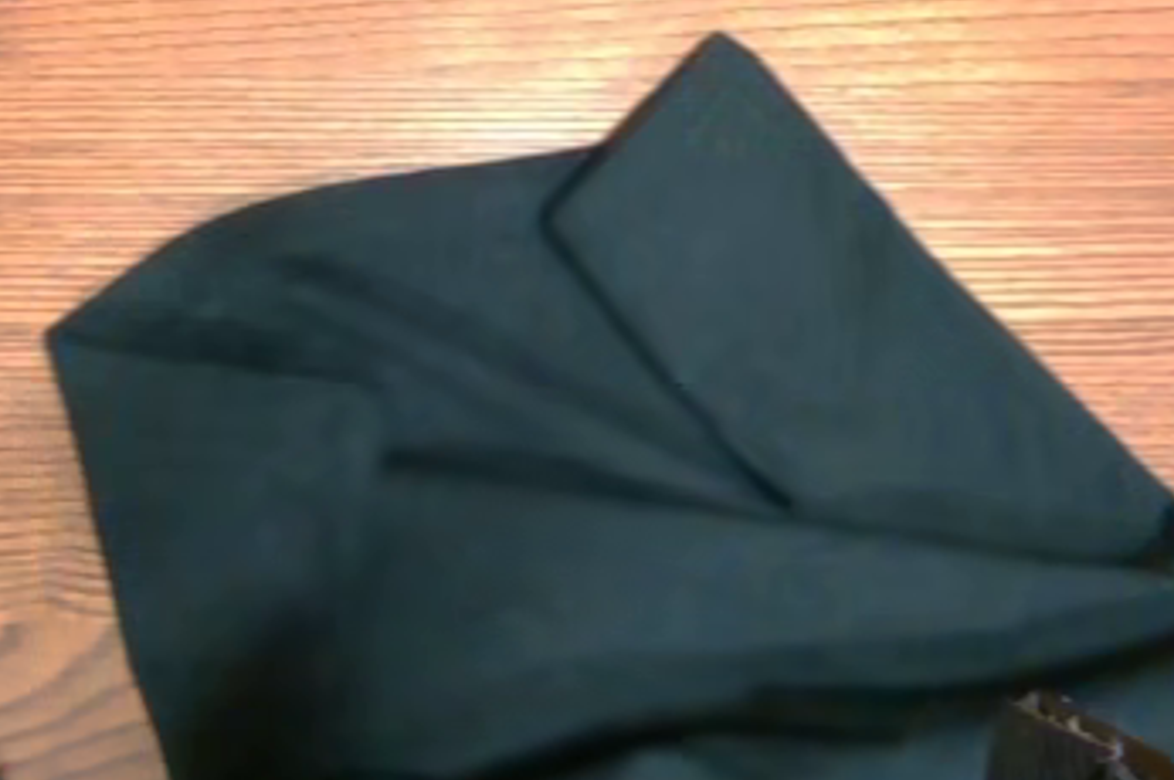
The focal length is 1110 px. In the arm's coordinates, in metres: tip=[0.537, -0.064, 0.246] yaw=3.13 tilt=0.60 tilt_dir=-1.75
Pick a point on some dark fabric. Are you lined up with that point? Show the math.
Dark fabric: pixel (619, 513)
Going straight down, the gripper lands at: (372, 557)
Gap right in the picture ≈ 0.077 m
Gap up in the picture ≈ 0.014 m
Picture right, in the arm's axes = (cos(yaw), sin(yaw)) = (cos(3.13), sin(3.13)) = (-1.000, 0.012)
Picture up, in the arm's axes = (-sin(yaw), cos(yaw)) = (-0.012, -1.000)
Move = gap right × picture right + gap up × picture up = 0.077 × (-1.000, 0.012) + 0.014 × (-0.012, -1.000) = (-0.077, -0.013) m
Goal = tip + move = (0.537, -0.064) + (-0.077, -0.013) = (0.460, -0.077) m
Length of the move = √((-0.077)² + (-0.013)²) = 0.078 m
Lined up (within 0.02 m)? 0.078 ≥ 0.02, so no
